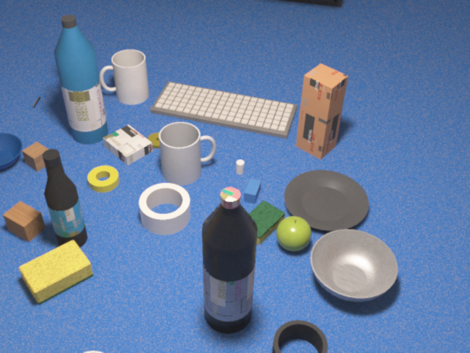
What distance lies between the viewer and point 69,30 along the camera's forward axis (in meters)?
1.248

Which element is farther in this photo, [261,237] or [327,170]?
[327,170]

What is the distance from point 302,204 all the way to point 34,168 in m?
0.614

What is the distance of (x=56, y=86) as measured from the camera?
1.598 meters

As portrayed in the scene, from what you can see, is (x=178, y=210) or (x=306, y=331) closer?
(x=306, y=331)

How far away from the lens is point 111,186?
51.50 inches

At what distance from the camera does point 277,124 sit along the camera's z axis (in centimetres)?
147.1

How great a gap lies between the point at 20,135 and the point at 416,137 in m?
0.979

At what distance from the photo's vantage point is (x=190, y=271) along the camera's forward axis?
116.0 cm

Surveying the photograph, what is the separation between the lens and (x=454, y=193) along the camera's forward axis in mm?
1332

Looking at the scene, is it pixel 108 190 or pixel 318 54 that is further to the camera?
pixel 318 54

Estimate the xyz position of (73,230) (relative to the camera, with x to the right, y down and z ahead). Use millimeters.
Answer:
(-317, 105, 1156)

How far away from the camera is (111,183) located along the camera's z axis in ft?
4.282

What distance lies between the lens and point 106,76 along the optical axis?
1638 mm

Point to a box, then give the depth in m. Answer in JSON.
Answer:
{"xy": [321, 110], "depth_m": 1.318}

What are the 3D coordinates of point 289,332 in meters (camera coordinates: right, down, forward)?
(0.096, 0.274, 1.037)

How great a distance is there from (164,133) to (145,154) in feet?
0.370

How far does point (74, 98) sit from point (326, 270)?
673 mm
